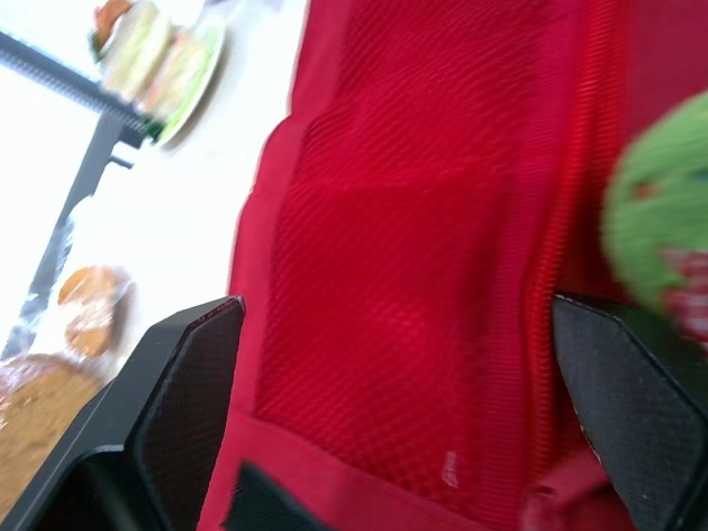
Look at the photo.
Tell me if the surface at <482, 189> is nearer to the camera than 0.2 meters. (yes/no)
yes
Length of the straight line joining the surface at <279, 448> and the surface at <616, 342> in m? Digits only.
0.102
I'd like the distance from the camera to the surface at <498, 216>. (in m) Digits only.
0.104
Next: the surface at <154, 89> or the surface at <616, 342>, which is closer to the camera?
surface at <616, 342>
What's the distance to the surface at <279, 448> from the camera position in m? Digits only.
0.136
Find the depth of the surface at <271, 174>. (in m) Digits only.
0.181
Any idea how far the surface at <482, 189> is from the surface at <498, 216> in m? Digits only.
0.009
How much distance separates the camera from the surface at <297, 483> in m? Digits only.
0.125
